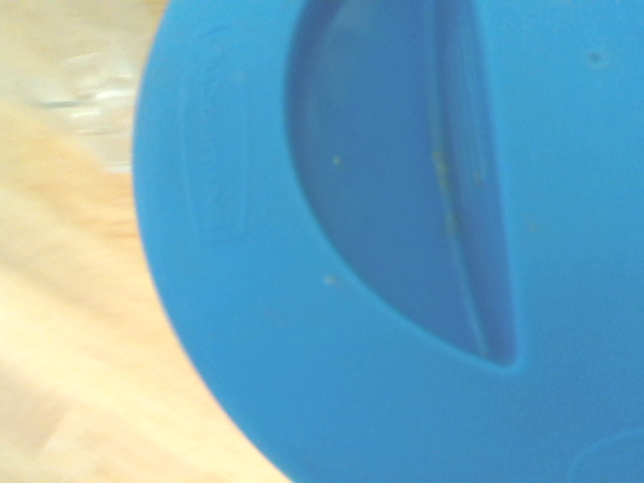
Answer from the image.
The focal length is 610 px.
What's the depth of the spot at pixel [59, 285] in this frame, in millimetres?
434 mm.
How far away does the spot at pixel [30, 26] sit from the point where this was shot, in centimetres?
43.9 cm.
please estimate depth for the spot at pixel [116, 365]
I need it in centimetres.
42.5 cm.
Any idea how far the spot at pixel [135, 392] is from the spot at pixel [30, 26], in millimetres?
270 mm.
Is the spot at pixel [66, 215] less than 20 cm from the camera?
No.
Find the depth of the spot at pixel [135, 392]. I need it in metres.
0.421 m.
